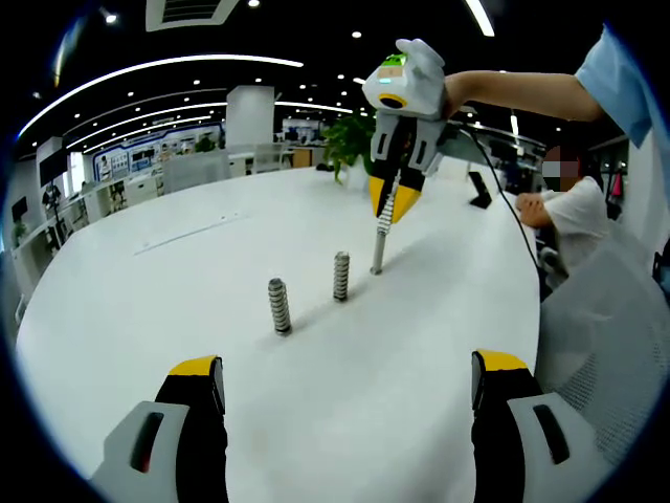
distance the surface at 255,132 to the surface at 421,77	5.437 m
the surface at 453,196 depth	0.835 m
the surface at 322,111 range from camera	5.477 m
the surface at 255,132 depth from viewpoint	4.349 m
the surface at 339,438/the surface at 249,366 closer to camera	the surface at 339,438
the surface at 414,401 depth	0.143 m
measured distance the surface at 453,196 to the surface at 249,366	0.927 m
